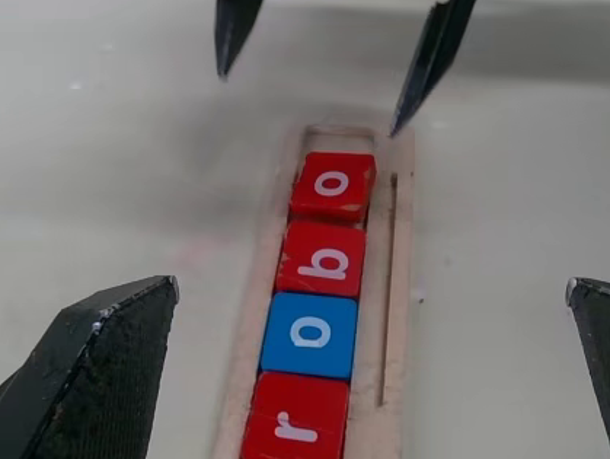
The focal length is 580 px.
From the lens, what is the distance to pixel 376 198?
23.8 centimetres

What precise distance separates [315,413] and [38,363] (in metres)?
0.126

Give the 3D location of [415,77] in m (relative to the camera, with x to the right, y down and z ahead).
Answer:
(0.040, -0.055, 0.211)

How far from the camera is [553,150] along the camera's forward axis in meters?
0.255

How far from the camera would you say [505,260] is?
0.724 ft

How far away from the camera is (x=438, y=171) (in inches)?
9.81

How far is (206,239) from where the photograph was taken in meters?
0.227

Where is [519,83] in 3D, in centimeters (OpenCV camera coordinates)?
(10.5, -7.2, 28.2)

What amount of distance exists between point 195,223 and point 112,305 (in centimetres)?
15.5

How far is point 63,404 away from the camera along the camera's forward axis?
0.063 meters

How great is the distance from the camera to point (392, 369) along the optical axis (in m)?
0.192

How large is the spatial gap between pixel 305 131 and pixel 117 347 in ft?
0.643

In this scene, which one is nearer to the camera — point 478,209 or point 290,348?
point 290,348

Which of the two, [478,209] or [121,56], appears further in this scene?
[121,56]

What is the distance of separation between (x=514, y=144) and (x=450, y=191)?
0.043 meters

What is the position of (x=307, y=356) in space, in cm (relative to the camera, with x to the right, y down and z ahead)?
(0.1, 4.3, 19.3)

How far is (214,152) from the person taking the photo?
0.256m

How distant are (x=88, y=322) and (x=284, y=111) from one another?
20.9cm

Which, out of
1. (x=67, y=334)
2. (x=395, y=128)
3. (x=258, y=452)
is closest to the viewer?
(x=67, y=334)

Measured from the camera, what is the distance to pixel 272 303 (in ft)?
0.674

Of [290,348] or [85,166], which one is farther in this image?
[85,166]

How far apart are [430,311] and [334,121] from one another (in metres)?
0.104

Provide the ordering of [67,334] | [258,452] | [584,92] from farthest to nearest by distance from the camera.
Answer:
1. [584,92]
2. [258,452]
3. [67,334]
